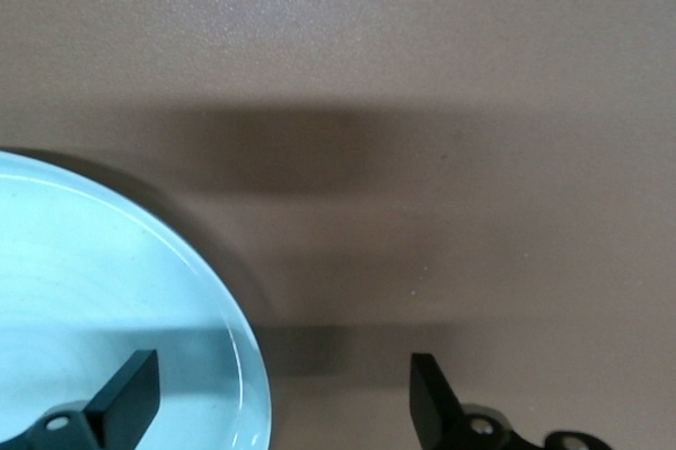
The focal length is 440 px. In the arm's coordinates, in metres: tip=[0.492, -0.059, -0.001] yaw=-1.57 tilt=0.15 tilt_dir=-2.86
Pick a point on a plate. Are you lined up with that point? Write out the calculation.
Plate: pixel (72, 280)
Going straight down, the gripper lands at: (289, 355)
Offset right in the picture ≈ -0.076 m
Offset up in the picture ≈ 0.036 m
Picture right, in the arm's axes = (cos(yaw), sin(yaw)) = (cos(-1.57), sin(-1.57)) = (0.001, -1.000)
Picture up, in the arm's axes = (-sin(yaw), cos(yaw)) = (1.000, 0.001)
Move = offset right × picture right + offset up × picture up = -0.076 × (0.001, -1.000) + 0.036 × (1.000, 0.001) = (0.036, 0.076) m
Target = tip + move = (0.492, -0.059) + (0.036, 0.076) = (0.528, 0.017) m
Distance to move = √(0.036² + 0.076²) = 0.084 m
Lined up (within 0.02 m)? 0.084 ≥ 0.02, so no
